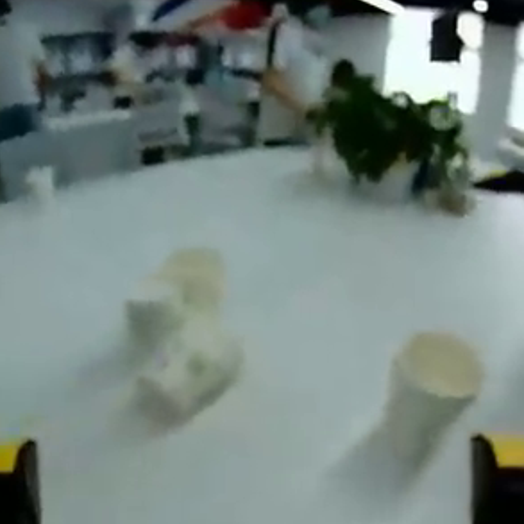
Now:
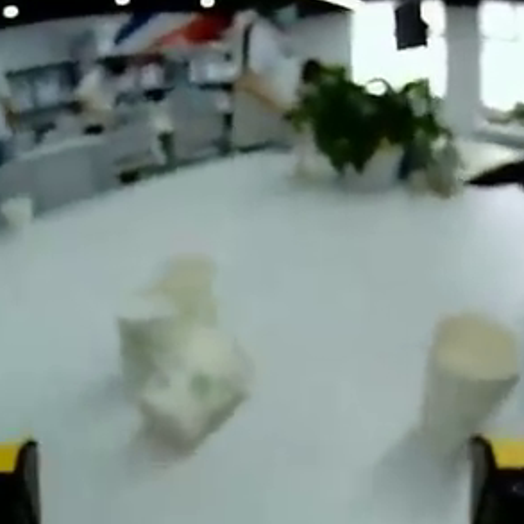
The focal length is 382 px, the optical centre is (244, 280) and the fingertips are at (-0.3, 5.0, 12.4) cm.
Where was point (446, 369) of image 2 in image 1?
[410, 381]
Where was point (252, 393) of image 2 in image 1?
[241, 378]
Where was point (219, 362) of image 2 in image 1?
[214, 347]
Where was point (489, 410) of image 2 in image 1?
[444, 424]
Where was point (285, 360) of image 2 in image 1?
[275, 353]
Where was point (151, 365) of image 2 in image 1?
[152, 345]
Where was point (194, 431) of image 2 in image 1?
[185, 410]
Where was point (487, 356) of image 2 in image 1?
[448, 374]
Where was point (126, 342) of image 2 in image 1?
[131, 322]
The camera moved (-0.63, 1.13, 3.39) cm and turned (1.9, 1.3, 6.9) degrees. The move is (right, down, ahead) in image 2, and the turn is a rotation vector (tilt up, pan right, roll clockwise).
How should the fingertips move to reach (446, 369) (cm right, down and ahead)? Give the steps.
Match in image 1: (410, 381)
Lens distortion: too large to triangulate
Estimated depth ≈ 21.3 cm
Right of the camera ≈ 12.8 cm
Down from the camera ≈ 5.6 cm
From the fingertips = (right, down, depth) − fingertips = (12.8, 5.6, 21.3) − (-0.3, 5.0, 12.4) = (13.1, 0.6, 8.9) cm
Between the fingers? no
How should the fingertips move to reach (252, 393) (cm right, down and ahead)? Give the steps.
Match in image 1: (241, 378)
Lens distortion: small
Without the rotation = (241, 378) rotated by (-1.9, -1.3, -6.9) degrees = (245, 392)
Shift in x = 245 − 252 = -7 px, too small to triangulate
Estimated depth ≈ 34.3 cm
Right of the camera ≈ 0.8 cm
Down from the camera ≈ 10.5 cm
From the fingertips = (right, down, depth) − fingertips = (0.8, 10.5, 34.3) − (-0.3, 5.0, 12.4) = (1.1, 5.5, 21.9) cm
Between the fingers? no
